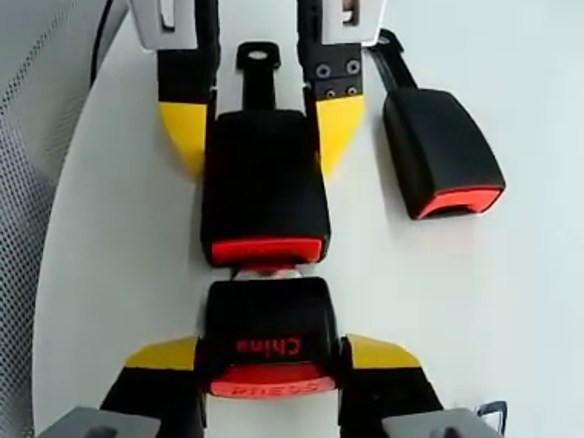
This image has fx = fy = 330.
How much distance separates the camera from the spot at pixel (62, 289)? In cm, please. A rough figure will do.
Close to 13 centimetres.
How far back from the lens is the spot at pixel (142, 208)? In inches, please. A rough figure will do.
Depth: 6 inches.
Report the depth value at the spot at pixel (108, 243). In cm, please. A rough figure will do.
Roughly 14 centimetres from the viewpoint.
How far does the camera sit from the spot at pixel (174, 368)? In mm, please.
It's about 84 millimetres away.
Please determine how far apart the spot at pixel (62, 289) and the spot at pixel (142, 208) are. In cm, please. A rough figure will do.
6 centimetres or so.
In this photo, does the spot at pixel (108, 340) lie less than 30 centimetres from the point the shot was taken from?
Yes.
